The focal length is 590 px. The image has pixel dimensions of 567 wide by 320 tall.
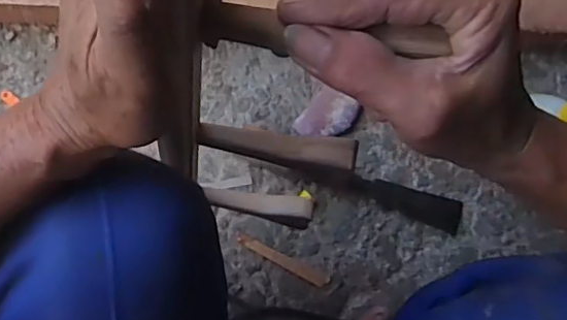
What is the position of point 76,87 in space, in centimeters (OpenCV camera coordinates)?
(-8.5, -3.0, 23.6)

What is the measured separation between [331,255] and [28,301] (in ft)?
1.497

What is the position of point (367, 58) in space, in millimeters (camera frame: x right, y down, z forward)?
(33, -42, 250)

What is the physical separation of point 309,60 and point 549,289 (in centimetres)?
21.2

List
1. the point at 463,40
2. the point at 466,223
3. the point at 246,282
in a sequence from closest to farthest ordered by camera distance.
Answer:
the point at 463,40 → the point at 246,282 → the point at 466,223

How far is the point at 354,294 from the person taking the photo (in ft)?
2.328

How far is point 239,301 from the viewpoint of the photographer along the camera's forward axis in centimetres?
66.9

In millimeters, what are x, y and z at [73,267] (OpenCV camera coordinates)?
(-101, 51, 272)

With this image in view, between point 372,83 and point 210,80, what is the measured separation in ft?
1.455

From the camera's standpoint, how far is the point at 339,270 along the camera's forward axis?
0.704 metres

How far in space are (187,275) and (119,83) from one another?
0.136m

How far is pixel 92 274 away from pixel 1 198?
5.5 cm

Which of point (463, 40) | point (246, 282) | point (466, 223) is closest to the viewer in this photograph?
point (463, 40)

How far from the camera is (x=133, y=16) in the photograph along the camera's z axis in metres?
0.194

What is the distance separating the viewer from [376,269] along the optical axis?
71.4 cm

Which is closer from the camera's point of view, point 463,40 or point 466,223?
point 463,40

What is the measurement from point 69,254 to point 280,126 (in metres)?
0.440

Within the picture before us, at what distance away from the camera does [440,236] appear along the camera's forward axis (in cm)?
73.4

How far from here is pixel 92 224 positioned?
27.9cm

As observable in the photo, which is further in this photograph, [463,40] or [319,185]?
[319,185]

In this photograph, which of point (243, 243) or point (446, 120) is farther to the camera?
point (243, 243)

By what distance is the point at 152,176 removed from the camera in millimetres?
297

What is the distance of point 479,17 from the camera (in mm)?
246
